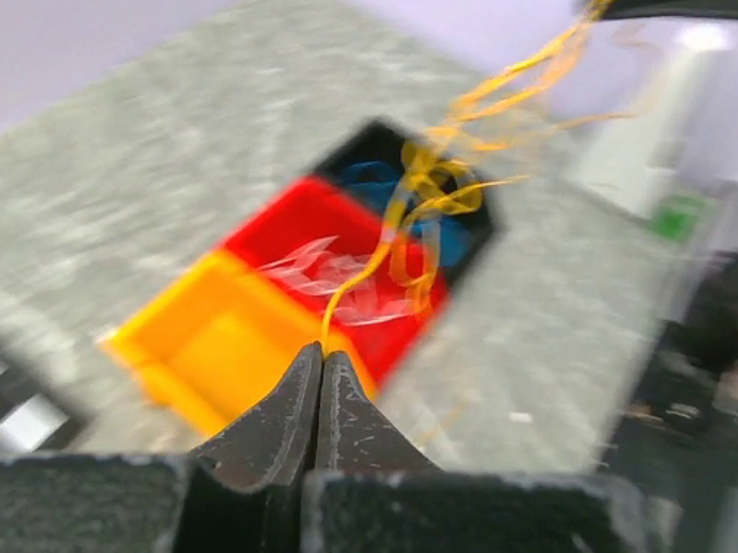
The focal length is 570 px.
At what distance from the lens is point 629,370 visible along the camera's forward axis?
57.2 centimetres

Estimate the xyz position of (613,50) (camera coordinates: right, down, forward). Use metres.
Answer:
(0.309, -0.286, 0.734)

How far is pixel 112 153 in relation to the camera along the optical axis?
0.631 m

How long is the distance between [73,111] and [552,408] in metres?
0.620

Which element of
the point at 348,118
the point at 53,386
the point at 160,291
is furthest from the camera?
the point at 348,118

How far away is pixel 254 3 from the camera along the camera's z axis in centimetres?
83.3

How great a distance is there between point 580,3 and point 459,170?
29.8 cm

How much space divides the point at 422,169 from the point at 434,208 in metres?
0.045

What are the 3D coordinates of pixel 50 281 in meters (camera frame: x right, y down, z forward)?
(-0.303, 0.005, 0.529)

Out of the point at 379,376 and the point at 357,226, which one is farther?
the point at 357,226

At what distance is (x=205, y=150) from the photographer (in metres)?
0.654

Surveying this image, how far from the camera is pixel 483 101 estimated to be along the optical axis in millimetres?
786

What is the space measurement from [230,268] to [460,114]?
419 millimetres

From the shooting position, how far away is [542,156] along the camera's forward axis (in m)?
0.736

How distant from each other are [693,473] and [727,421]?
73 millimetres

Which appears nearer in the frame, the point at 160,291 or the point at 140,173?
the point at 160,291

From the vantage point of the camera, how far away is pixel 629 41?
2.358 feet

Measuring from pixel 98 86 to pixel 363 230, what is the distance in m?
0.405

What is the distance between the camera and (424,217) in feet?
2.052

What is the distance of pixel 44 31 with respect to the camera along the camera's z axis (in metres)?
0.612

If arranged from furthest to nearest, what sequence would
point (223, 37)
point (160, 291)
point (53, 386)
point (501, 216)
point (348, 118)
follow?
point (223, 37) → point (348, 118) → point (501, 216) → point (160, 291) → point (53, 386)

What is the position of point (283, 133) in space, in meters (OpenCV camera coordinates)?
(-0.104, -0.172, 0.689)

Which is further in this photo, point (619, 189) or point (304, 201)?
point (619, 189)
